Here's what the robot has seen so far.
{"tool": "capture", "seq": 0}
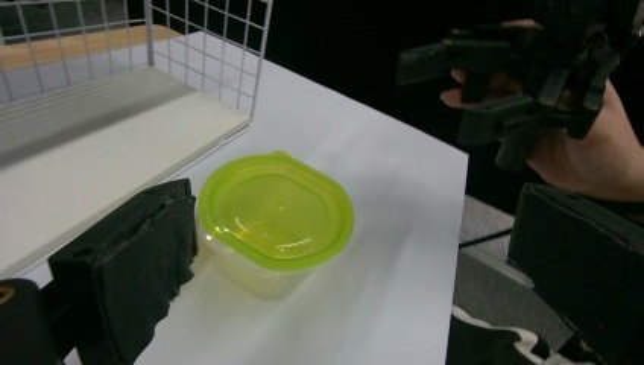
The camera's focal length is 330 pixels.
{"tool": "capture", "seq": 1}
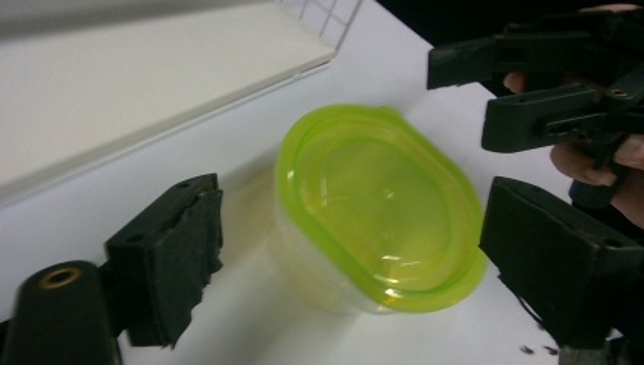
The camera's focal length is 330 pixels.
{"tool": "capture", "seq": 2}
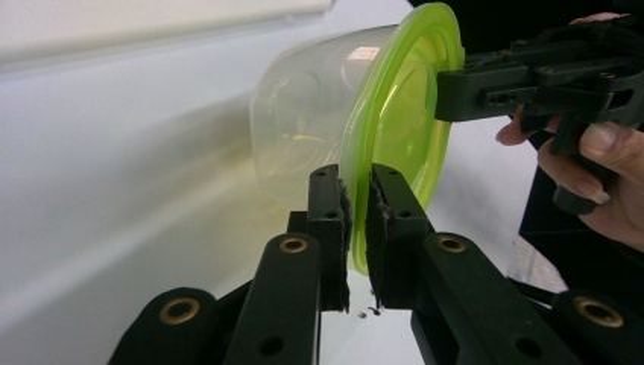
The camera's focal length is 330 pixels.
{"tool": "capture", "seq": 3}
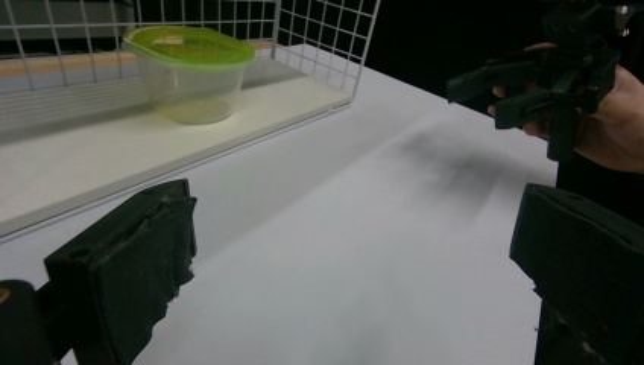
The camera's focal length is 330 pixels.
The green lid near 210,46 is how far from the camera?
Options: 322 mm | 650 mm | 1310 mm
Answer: 322 mm
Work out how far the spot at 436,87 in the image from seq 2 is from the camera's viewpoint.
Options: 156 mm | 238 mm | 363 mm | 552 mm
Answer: 156 mm
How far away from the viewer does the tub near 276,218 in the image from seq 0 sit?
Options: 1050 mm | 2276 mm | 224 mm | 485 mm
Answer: 224 mm
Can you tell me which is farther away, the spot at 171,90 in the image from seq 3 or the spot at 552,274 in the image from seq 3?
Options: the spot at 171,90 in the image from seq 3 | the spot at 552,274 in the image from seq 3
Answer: the spot at 171,90 in the image from seq 3
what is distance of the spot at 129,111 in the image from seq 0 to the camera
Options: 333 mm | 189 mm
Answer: 333 mm
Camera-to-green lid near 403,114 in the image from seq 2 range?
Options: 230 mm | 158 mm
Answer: 158 mm
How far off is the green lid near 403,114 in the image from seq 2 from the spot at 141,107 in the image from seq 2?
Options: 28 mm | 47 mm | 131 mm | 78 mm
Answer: 131 mm
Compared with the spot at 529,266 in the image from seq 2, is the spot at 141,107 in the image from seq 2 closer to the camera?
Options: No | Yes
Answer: Yes
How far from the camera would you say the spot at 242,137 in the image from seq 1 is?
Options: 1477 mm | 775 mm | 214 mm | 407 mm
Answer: 214 mm
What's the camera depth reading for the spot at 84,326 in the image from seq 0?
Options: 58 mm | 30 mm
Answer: 58 mm
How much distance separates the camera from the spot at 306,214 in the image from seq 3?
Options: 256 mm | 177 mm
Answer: 256 mm
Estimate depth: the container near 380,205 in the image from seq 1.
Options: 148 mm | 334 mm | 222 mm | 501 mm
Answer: 148 mm
